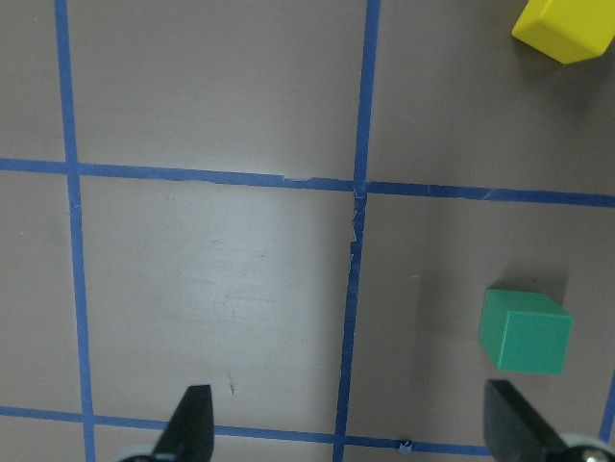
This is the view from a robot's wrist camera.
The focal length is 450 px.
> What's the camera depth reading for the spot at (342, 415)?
The range from the camera to the spot at (342, 415) is 410 mm.
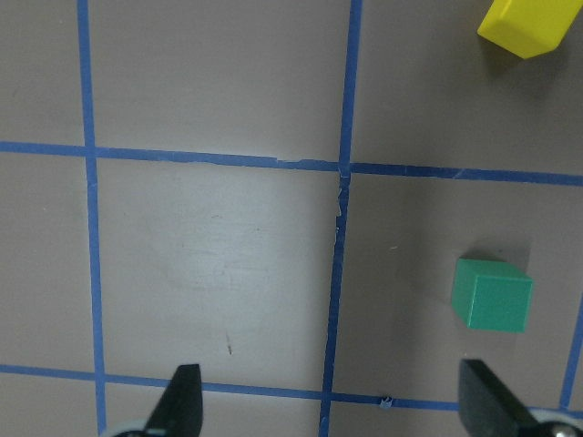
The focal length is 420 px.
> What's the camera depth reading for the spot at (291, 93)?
The range from the camera to the spot at (291, 93) is 376 mm.
